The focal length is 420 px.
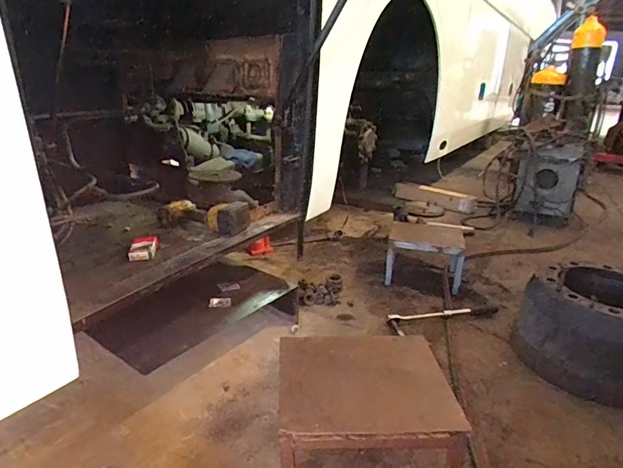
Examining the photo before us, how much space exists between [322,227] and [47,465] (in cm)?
175.2

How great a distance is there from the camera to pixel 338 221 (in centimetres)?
258.8

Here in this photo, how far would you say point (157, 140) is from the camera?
6.947 feet

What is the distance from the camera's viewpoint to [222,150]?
2.321 metres

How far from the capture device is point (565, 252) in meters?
2.130

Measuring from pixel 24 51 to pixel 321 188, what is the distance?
4.005 feet

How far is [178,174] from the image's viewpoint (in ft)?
7.316

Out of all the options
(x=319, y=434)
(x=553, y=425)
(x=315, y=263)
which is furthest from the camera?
(x=315, y=263)

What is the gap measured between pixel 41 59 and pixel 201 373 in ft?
4.380

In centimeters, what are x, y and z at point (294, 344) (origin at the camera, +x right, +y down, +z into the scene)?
(-4.2, 26.7, 101.9)

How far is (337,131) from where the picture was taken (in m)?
1.618

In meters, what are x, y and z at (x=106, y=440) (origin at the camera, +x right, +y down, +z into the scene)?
(-0.496, 0.499, 1.023)

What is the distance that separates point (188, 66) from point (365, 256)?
116.0cm

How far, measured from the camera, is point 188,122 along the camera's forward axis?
2307 millimetres

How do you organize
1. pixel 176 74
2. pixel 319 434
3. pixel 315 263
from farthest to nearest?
pixel 315 263 → pixel 176 74 → pixel 319 434

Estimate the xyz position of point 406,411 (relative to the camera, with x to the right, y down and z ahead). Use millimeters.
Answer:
(188, 350, 833)

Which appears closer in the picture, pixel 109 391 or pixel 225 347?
pixel 109 391

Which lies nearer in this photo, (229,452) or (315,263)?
(229,452)

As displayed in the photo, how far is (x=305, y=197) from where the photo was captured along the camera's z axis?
1.465m

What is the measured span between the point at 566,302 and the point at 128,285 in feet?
3.984

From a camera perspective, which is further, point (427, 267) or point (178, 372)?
point (427, 267)

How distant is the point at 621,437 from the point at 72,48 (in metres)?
2.199

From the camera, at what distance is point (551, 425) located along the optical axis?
112.1 cm
